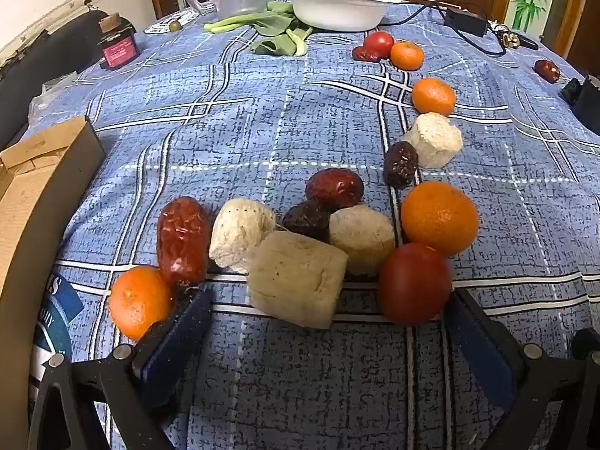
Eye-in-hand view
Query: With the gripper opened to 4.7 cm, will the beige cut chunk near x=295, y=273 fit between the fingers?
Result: yes
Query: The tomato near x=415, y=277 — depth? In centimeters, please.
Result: I'd say 9.1 cm.
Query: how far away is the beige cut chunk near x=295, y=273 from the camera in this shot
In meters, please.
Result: It's 0.086 m away.
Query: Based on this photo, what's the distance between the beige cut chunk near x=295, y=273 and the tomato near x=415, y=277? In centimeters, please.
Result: It's about 4.1 cm.
